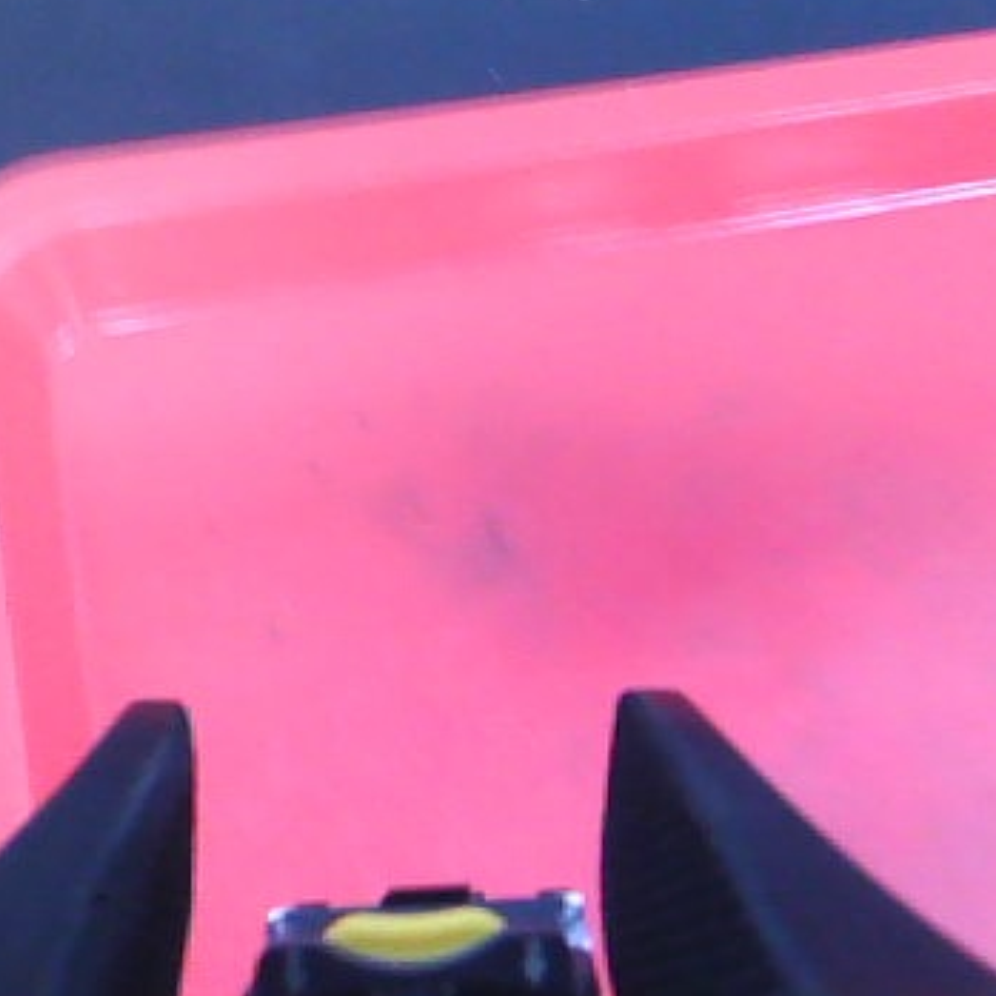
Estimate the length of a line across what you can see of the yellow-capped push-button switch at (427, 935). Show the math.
Real span ≈ 1.3 cm
Edge pixels: (323, 941), (500, 931)
Span in the image = √((500 - 323)² + (941 - 931)²) = 177 px
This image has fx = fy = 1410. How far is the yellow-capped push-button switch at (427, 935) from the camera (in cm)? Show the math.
Depth = focal length × real span / span in the image = 1410 × 1.3 / 177 = 10.4 cm
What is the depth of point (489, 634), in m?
0.302
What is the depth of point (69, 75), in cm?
33.6
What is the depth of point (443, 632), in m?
0.301
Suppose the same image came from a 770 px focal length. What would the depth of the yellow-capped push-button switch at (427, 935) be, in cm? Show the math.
Depth = focal length × real span / span in the image = 770 × 1.3 / 177 = 5.7 cm
